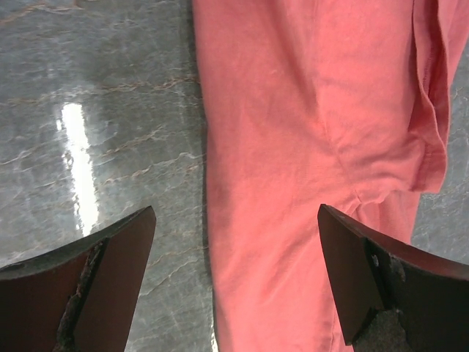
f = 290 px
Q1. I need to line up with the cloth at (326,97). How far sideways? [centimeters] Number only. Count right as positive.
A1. +7.4

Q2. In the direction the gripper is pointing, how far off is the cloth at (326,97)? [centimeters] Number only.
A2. 11.9

